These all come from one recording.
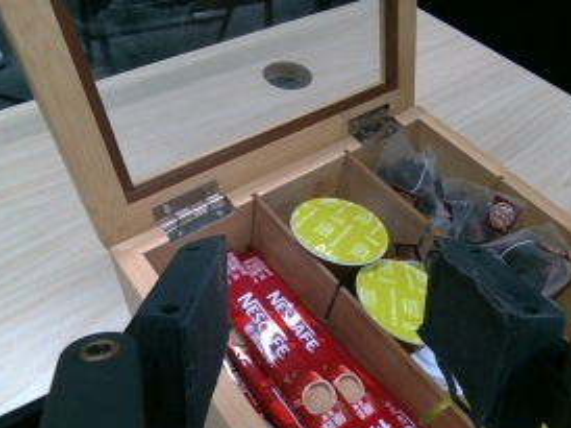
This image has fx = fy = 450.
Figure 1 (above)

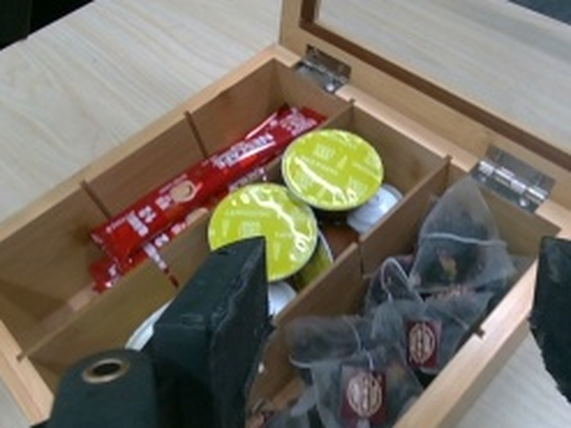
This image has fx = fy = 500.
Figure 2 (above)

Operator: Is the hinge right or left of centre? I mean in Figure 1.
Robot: left
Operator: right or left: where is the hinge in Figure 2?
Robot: right
